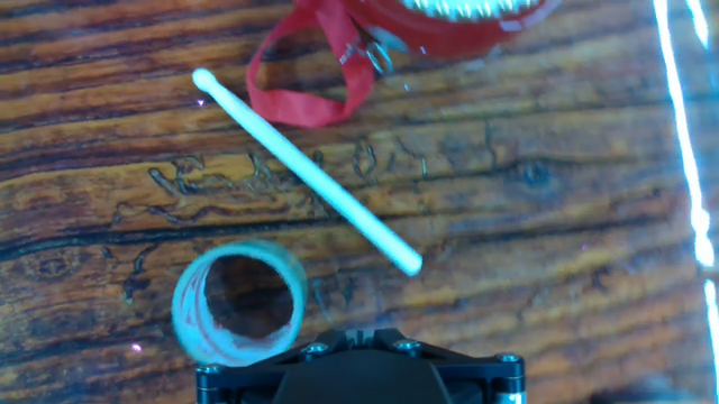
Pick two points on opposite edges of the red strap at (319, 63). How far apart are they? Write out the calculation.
Physical span ~ 9.0 cm
Opposite edges: (251, 63), (371, 63)
Apparent span = 371 - 251 = 120 px
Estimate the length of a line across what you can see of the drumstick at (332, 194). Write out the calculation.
Physical span ~ 23.3 cm
Opposite edges: (193, 72), (419, 270)
Apparent span = sqrt((419 - 193)**2 + (270 - 72)**2) = 300 px
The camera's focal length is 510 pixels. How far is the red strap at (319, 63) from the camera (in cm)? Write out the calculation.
Distance from the camera = focal length * physical span / apparent span = 510 * 9.0 / 120 = 38.2 cm
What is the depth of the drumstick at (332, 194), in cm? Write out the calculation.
Distance from the camera = focal length * physical span / apparent span = 510 * 23.3 / 300 = 39.6 cm
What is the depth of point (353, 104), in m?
0.393
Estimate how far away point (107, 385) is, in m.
0.401
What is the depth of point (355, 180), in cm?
40.8
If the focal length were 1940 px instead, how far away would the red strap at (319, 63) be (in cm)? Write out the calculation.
Distance from the camera = focal length * physical span / apparent span = 1940 * 9.0 / 120 = 145.5 cm
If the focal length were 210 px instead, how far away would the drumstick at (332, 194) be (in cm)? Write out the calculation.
Distance from the camera = focal length * physical span / apparent span = 210 * 23.3 / 300 = 16.3 cm
